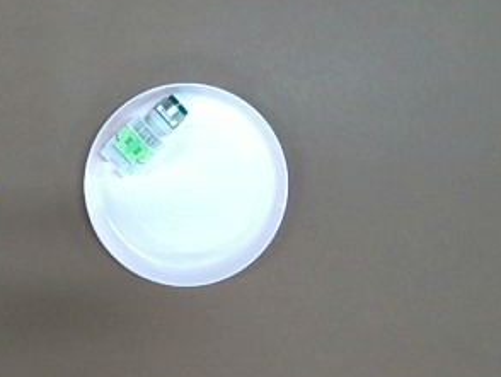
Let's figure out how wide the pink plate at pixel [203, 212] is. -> about 0.186m
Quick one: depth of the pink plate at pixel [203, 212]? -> about 0.614m
